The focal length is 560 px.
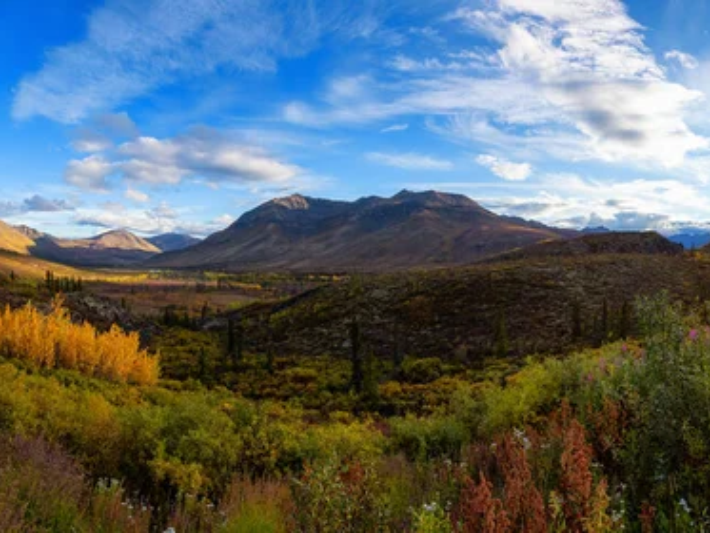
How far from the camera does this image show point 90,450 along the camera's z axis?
8.00 metres

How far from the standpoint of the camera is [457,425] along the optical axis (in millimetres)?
9125

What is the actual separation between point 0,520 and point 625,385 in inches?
211

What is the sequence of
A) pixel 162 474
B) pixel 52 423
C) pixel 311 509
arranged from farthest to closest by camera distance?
1. pixel 52 423
2. pixel 162 474
3. pixel 311 509

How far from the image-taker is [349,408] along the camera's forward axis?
22423 mm

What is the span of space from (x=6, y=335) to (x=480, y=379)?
18.9 metres

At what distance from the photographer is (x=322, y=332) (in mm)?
44639

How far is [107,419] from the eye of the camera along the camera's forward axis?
8.69 m

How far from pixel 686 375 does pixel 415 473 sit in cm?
274

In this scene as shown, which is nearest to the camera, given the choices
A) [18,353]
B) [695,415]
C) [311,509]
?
[311,509]

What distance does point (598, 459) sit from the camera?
5216mm

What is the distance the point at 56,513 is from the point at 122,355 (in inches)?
749

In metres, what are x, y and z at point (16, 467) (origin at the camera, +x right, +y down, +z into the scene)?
(-2.96, 1.75, 4.69)

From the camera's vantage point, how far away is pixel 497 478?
5.50 meters

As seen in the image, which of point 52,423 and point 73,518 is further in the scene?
point 52,423

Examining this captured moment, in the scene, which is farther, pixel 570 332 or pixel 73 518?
pixel 570 332

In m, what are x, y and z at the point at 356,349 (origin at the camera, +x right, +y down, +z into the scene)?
(0.07, 4.07, 27.28)

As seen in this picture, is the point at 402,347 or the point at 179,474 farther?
the point at 402,347

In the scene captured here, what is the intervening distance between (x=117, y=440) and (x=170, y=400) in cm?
789

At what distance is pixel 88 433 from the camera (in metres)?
8.26

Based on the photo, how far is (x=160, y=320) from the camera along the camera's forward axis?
54.7 meters

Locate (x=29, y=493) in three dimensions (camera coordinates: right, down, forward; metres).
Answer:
(-2.17, 1.52, 3.59)

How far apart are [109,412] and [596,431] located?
27.4 ft
